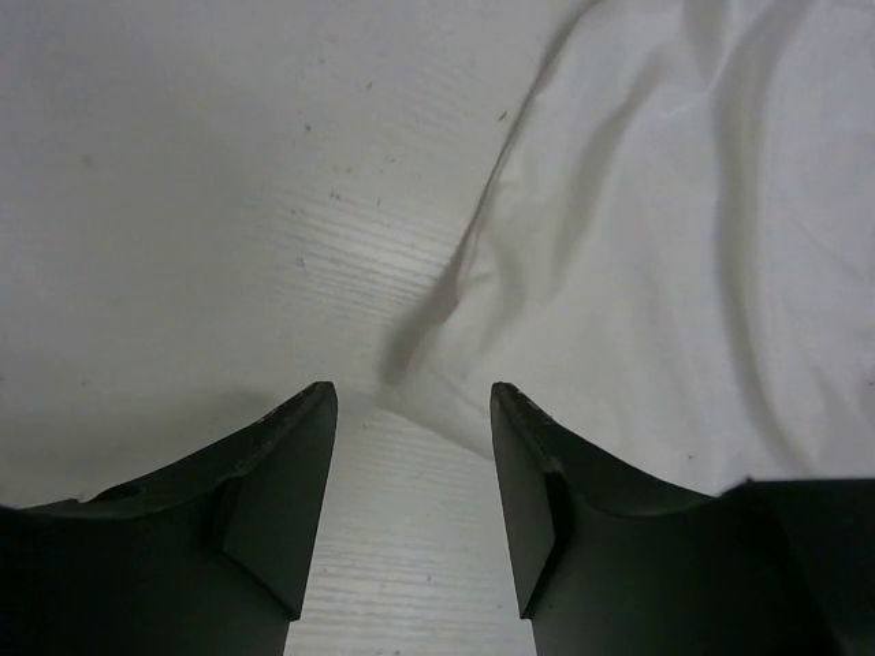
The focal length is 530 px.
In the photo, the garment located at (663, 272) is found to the right of the gripper.
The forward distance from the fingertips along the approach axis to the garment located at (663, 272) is 98 mm.
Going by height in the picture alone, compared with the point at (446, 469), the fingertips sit higher.
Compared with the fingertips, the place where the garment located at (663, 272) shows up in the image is higher.
